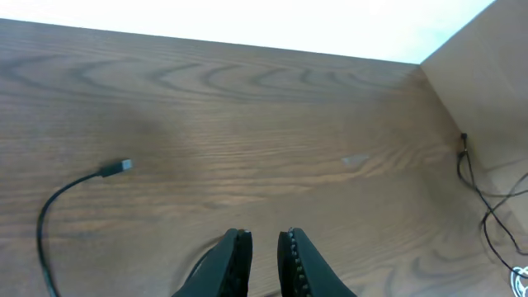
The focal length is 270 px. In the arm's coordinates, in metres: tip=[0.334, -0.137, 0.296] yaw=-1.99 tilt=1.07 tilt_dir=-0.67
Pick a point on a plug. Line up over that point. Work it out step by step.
Plug: at (123, 166)
Spot straight below the gripper: (162, 291)
Gap right in the image ≈ -0.084 m
Gap up in the image ≈ 0.152 m
Image right, in the arm's axes = (cos(yaw), sin(yaw)) = (cos(-1.99), sin(-1.99)) = (-0.407, -0.913)
Image up, in the arm's axes = (-sin(yaw), cos(yaw)) = (0.913, -0.407)
Move = gap right * image right + gap up * image up = -0.084 * (-0.407, -0.913) + 0.152 * (0.913, -0.407) = (0.173, 0.015) m
Target = tip + move = (0.334, -0.137) + (0.173, 0.015) = (0.507, -0.122) m
Length of the move = sqrt(0.173^2 + 0.015^2) = 0.174 m
Lined up already (within 0.02 m)? 0.174 >= 0.02, so no
